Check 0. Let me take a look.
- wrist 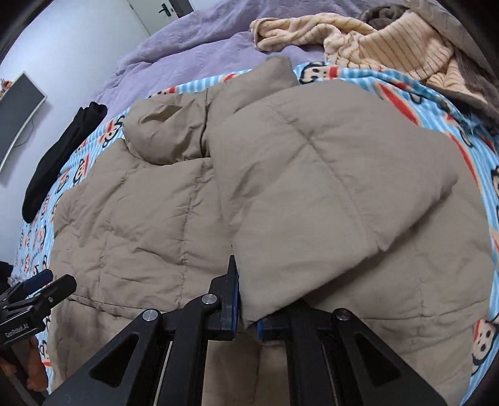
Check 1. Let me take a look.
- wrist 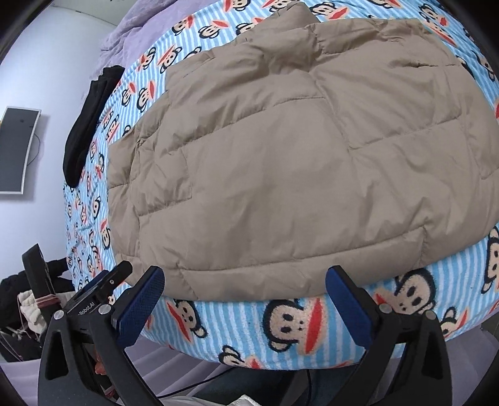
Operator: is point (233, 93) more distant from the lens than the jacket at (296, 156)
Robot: yes
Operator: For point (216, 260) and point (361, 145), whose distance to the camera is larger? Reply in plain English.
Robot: My answer is point (216, 260).
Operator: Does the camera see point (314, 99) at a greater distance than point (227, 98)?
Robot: no
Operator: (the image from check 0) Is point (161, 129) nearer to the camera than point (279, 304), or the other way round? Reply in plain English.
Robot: Point (279, 304), it seems.
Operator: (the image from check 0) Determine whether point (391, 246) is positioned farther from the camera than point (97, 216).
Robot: no
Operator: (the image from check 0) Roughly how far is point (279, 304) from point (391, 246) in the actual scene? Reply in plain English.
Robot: Somewhere around 0.064 m.
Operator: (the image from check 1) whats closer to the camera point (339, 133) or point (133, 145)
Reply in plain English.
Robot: Closer: point (339, 133)
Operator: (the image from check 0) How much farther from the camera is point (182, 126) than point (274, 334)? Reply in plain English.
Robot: It's 0.123 m deeper.
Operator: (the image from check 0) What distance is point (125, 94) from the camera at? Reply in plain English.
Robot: It's 0.430 m away.
